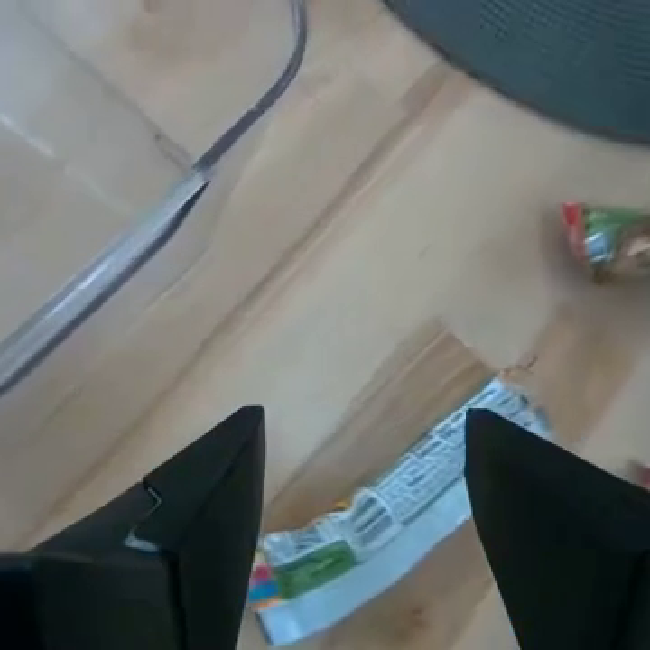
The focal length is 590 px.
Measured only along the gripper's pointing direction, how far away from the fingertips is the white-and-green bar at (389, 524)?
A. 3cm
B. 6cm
B
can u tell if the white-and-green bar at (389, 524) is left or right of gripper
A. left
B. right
B
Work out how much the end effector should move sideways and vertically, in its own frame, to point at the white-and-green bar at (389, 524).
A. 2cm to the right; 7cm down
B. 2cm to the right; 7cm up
A
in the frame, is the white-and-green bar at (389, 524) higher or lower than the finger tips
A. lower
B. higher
A
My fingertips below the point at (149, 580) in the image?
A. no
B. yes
A
